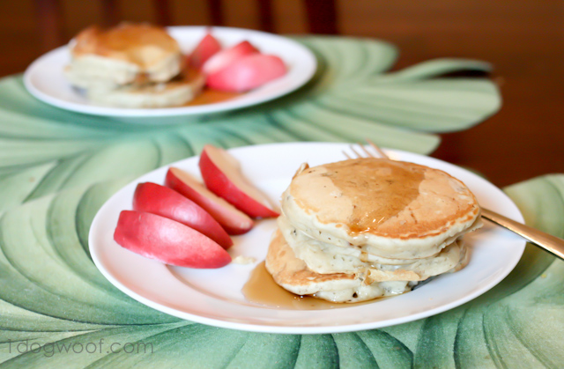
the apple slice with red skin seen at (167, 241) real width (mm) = 21
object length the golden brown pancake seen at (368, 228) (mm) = 98
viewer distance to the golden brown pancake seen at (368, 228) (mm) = 380
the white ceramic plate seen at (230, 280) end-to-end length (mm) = 201
